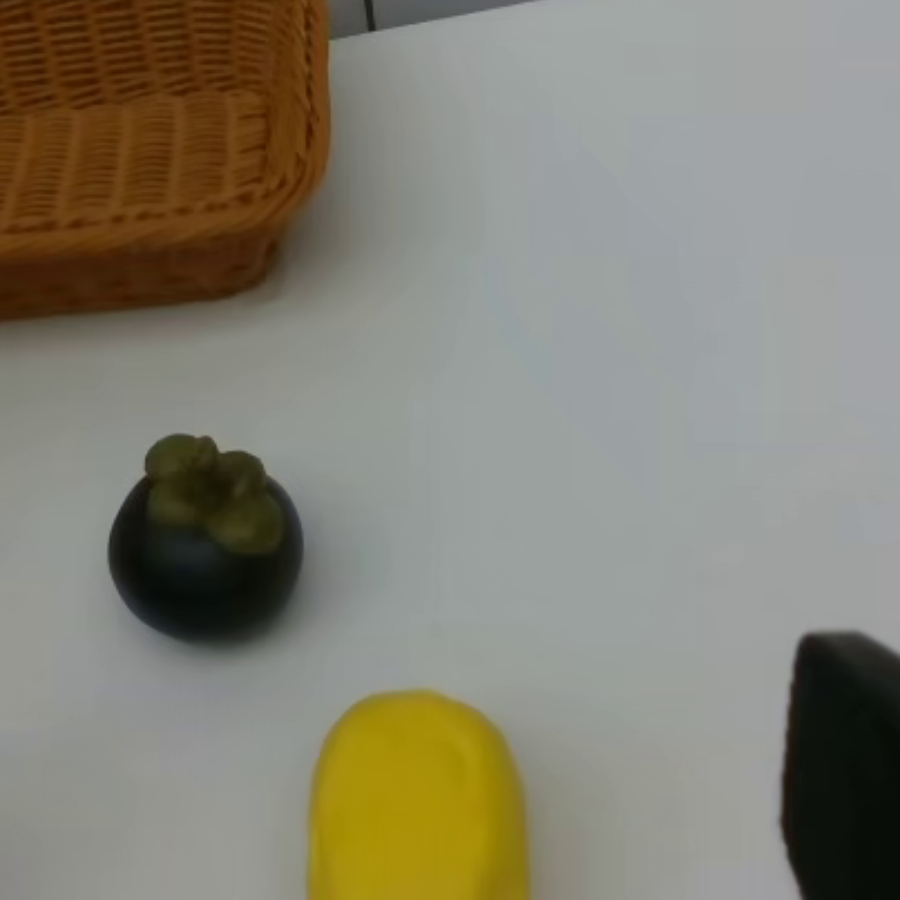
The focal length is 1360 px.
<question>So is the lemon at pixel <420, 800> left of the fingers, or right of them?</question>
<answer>Should be right.</answer>
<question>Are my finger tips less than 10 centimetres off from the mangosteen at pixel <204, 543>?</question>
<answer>No.</answer>
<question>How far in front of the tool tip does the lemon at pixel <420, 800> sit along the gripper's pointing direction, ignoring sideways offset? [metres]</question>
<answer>0.166 metres.</answer>
